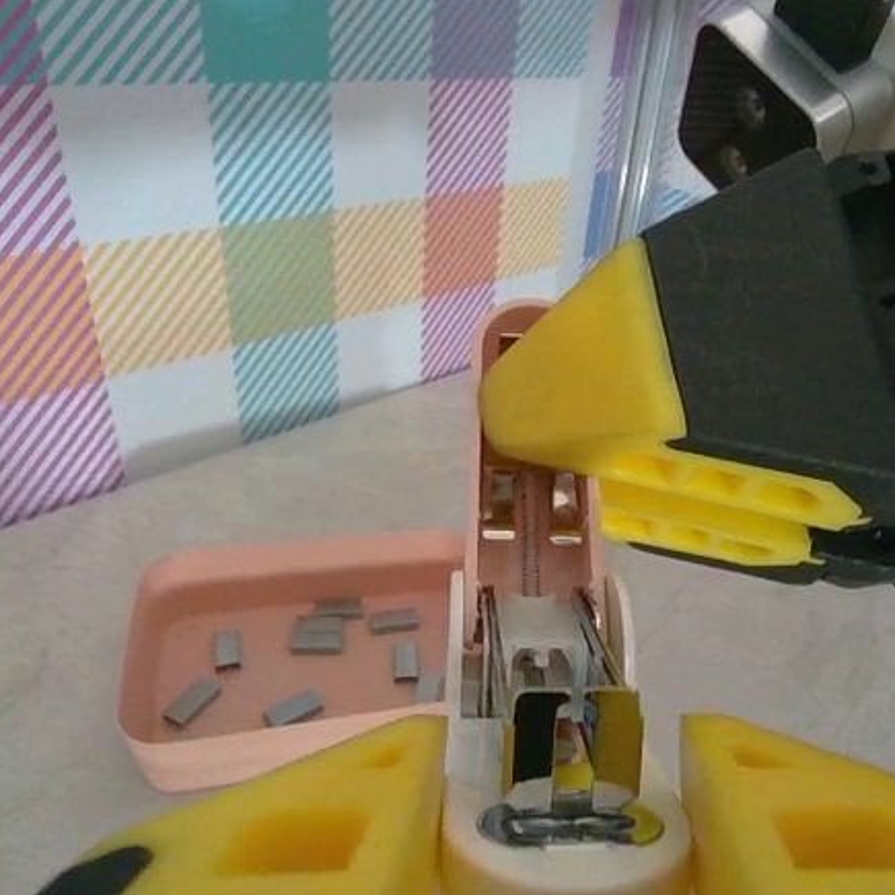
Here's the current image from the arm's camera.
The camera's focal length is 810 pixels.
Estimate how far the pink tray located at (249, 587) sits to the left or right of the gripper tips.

For the pink tray: 17.7 centimeters left.

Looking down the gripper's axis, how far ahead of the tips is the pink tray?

31.3 centimeters from the fingertips.

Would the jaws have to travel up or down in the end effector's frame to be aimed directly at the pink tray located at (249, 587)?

It's down in the gripper's frame.

